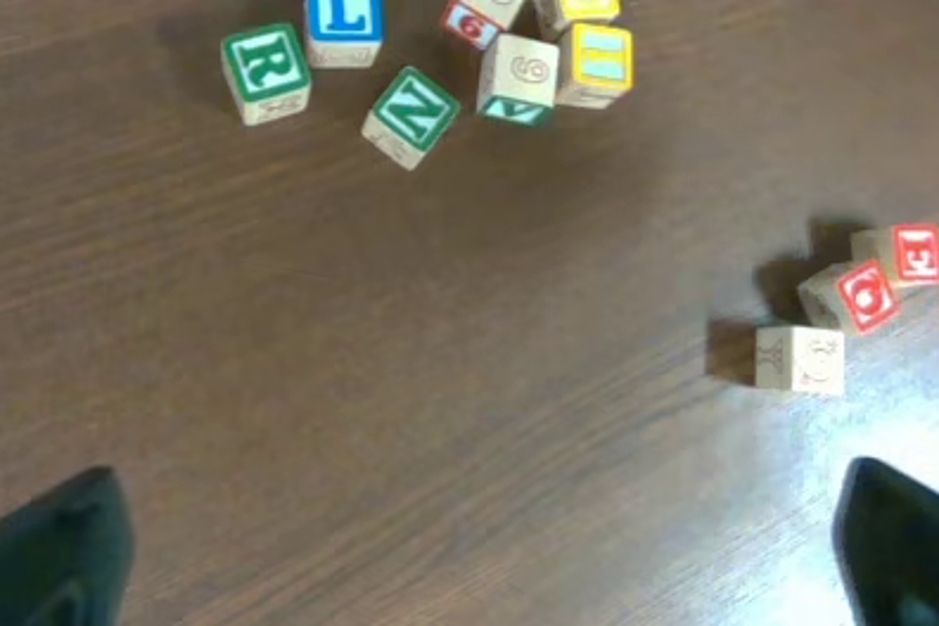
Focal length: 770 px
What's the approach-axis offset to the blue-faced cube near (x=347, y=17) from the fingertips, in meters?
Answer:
Around 0.269 m.
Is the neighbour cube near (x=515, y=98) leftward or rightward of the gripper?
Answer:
Right.
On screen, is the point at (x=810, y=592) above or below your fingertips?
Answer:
Below.
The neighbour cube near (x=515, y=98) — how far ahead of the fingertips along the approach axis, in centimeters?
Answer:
Around 27.1 cm.
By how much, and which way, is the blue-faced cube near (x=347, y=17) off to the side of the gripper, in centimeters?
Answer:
6.1 cm to the left.
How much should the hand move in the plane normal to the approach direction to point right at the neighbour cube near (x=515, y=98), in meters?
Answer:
0.013 m to the right, 0.026 m down.
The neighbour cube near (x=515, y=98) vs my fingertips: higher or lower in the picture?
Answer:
Higher.
